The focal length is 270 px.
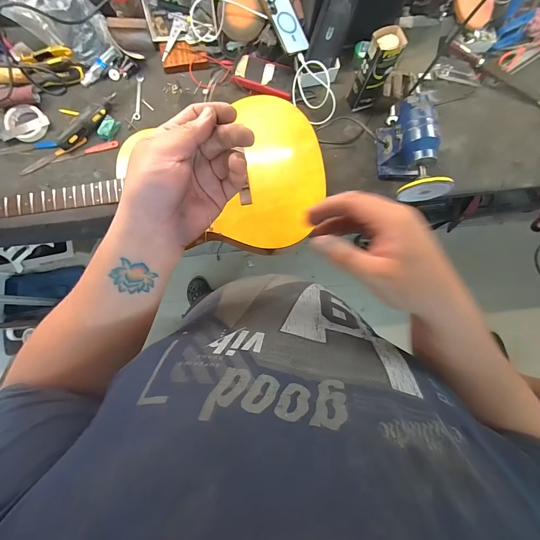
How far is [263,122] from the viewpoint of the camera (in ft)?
2.167

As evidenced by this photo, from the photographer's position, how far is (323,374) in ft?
0.790

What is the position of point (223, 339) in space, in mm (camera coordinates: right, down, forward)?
(-45, 67, 264)

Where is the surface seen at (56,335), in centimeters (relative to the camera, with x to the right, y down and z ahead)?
(-21.6, 6.7, 27.9)

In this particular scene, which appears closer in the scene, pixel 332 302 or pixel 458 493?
pixel 458 493

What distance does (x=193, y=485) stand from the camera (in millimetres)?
151

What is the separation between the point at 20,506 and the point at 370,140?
2.876ft

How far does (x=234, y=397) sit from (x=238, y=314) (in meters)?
0.118

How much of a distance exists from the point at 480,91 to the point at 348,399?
103.3 cm

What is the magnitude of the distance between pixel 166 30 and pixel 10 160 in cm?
54.8

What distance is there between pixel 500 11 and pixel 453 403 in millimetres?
1099

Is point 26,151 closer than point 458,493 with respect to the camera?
No

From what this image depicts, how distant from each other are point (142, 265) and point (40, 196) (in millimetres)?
565

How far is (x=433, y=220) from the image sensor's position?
1.207 meters

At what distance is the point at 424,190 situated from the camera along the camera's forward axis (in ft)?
2.118

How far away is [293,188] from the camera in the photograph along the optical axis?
632 mm

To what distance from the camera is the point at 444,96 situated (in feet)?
2.573

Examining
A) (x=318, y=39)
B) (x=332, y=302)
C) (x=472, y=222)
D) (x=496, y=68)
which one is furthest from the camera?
(x=472, y=222)

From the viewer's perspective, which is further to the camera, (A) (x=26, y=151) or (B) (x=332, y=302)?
(A) (x=26, y=151)

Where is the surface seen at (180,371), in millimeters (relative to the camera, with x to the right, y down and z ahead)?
(-73, 83, 224)

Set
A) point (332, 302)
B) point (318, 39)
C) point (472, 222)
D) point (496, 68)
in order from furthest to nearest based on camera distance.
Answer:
point (472, 222) → point (496, 68) → point (318, 39) → point (332, 302)

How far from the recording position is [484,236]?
1634mm

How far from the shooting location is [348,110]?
2.508 ft
